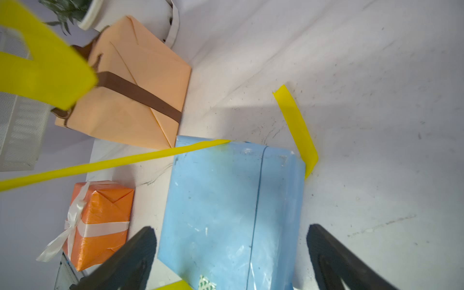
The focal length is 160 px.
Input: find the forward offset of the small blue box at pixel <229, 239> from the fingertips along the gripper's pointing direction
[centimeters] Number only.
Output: 2.7
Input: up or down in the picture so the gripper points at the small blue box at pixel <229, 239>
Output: down
